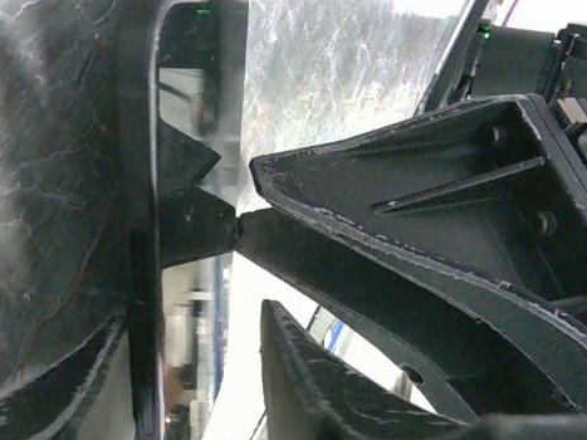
Check which of point (59,350) and point (381,236) is farther from the camera. Point (381,236).
What's the distance from my viewpoint to point (153,33)? 4.1 inches.
Point (307,0) vs point (453,77): is the first one nearer the camera? Yep.
Estimate, in the real 3D scene, the distance from point (381,236) to point (153,33). 3.2 inches.
I want to know how far point (317,314) is from point (307,0). 7.8 inches.
Say which is more distant from the camera: point (317,314) or point (465,321). Point (317,314).
